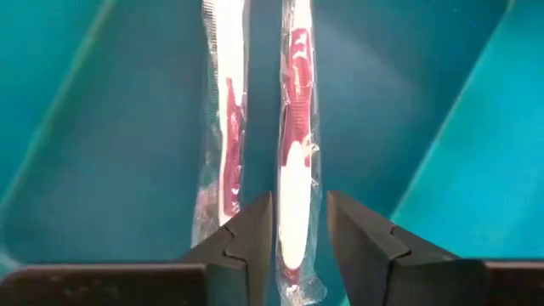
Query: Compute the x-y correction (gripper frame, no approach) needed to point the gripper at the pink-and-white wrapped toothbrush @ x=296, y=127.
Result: It's 0.003 meters left and 0.025 meters up.
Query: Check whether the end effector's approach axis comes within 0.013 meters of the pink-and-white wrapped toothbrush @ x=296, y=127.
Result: Nope.
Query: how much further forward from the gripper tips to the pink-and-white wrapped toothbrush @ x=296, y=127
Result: The pink-and-white wrapped toothbrush @ x=296, y=127: 0.017 meters.
